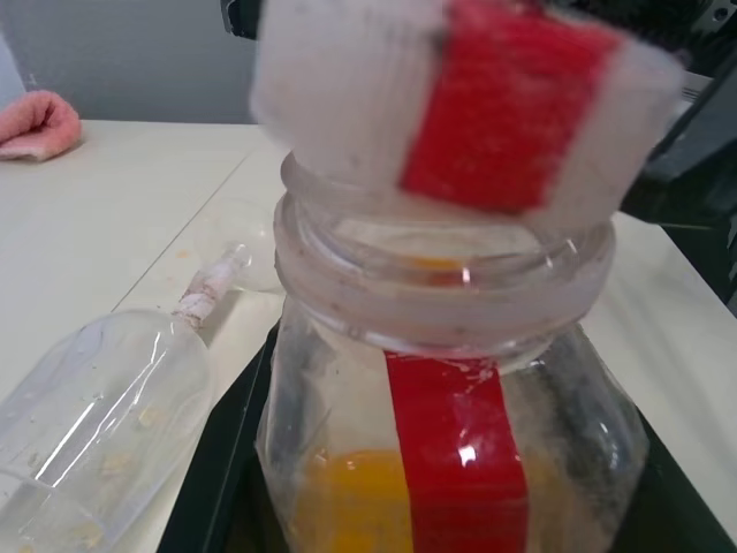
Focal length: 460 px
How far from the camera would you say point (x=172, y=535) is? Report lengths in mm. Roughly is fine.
~53mm
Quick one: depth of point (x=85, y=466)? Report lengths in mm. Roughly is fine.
~209mm
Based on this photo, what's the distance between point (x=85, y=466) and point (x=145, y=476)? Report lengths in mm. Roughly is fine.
~30mm
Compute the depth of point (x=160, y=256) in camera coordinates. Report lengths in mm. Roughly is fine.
~380mm
